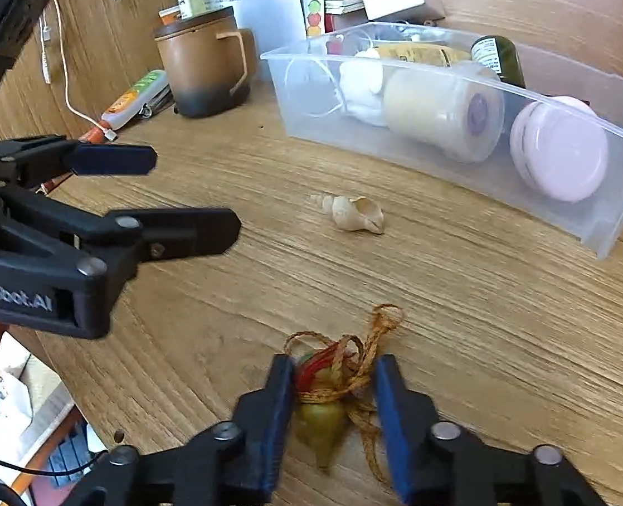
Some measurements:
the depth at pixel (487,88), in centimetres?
About 14.0cm
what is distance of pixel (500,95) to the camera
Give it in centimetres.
About 13.7cm
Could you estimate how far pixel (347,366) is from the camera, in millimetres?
About 116mm
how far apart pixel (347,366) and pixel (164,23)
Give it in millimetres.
About 518mm
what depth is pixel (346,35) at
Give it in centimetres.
About 27.3cm
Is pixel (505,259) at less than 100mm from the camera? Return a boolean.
False
